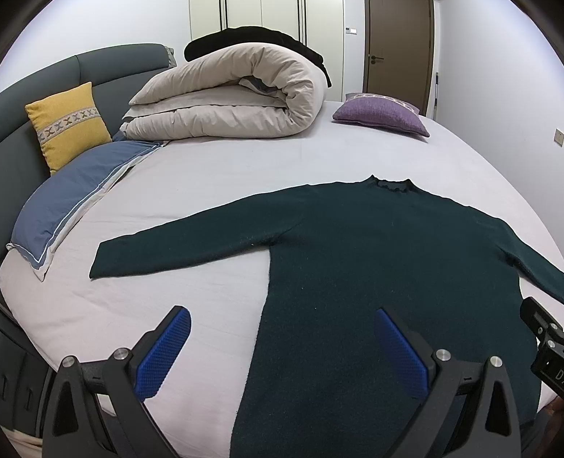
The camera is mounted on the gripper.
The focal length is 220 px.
The bed at pixel [244, 172] sits 48.8 cm from the camera.
The dark green sweater at pixel [382, 266] lies at a distance from the bed at pixel [244, 172] of about 35.7 cm.
The spot at [272, 162] and the spot at [293, 91] sit about 25.1 cm from each other.
The dark green sweater at pixel [382, 266] has a depth from the camera of 26.3 cm.
Looking through the camera, the spot at [309, 415] is about 14.1 cm away.
The camera sees the spot at [272, 162] at a depth of 51.8 cm.
